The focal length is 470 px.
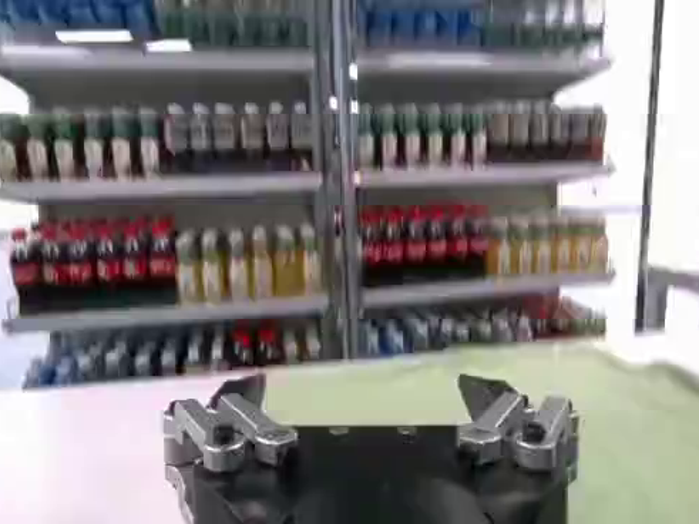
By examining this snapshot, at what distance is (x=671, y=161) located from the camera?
2.344m

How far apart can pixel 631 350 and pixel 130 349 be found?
4.264 ft

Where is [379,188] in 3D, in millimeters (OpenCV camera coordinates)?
(104, -259, 1674)

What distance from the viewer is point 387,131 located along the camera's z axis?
4.737 ft

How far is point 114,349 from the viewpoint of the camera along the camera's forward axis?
1388 mm

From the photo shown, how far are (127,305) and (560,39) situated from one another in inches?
62.53

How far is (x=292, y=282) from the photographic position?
1405 millimetres

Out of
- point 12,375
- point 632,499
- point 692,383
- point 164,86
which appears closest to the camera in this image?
point 632,499

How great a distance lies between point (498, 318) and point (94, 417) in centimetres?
135.1

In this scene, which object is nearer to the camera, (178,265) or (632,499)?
(632,499)

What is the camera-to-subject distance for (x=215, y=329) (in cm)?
156.2

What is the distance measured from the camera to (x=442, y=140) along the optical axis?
1473mm

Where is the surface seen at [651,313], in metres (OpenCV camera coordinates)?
(0.926, 0.160, 1.460)

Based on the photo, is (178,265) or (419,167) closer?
(178,265)

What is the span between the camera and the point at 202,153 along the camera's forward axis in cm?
134.2

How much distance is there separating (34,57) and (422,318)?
4.525 feet

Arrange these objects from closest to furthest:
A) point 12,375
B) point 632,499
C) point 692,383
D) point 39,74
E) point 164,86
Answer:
point 632,499 < point 692,383 < point 39,74 < point 164,86 < point 12,375

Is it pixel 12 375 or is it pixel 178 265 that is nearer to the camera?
pixel 178 265

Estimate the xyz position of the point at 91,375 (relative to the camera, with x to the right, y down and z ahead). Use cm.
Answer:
(-72.0, 31.6, 128.0)

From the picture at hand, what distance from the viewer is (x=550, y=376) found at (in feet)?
2.117

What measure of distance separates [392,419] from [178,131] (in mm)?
1088

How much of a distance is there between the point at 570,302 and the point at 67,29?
181.7cm

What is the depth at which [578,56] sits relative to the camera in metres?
1.565
